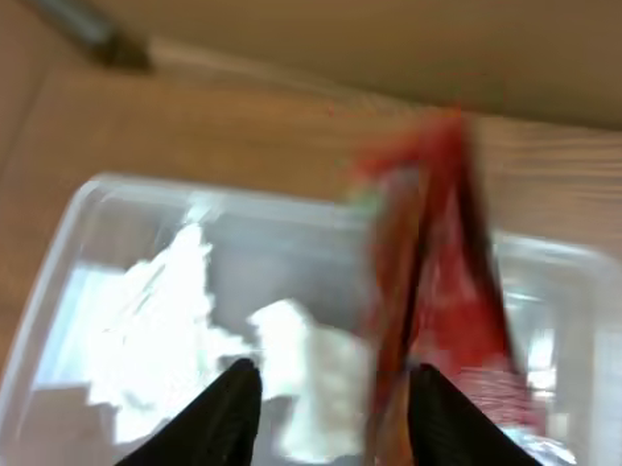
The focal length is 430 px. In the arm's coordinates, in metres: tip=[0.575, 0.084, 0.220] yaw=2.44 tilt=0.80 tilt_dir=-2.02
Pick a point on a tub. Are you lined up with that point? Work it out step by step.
Tub: at (71, 256)
Going straight down, the gripper lands at: (411, 372)
Offset right in the image ≈ -0.211 m
Offset up in the image ≈ 0.069 m
Image right, in the arm's axes = (cos(yaw), sin(yaw)) = (cos(2.44), sin(2.44)) = (-0.764, 0.645)
Image up, in the arm's axes = (-sin(yaw), cos(yaw)) = (-0.645, -0.764)
Move = offset right · image right + offset up · image up = -0.211 · (-0.764, 0.645) + 0.069 · (-0.645, -0.764) = (0.117, -0.189) m
Goal = tip + move = (0.575, 0.084) + (0.117, -0.189) = (0.692, -0.105) m
Distance to move = √(0.117² + (-0.189)²) = 0.222 m
Lined up (within 0.02 m)? 0.222 ≥ 0.02, so no
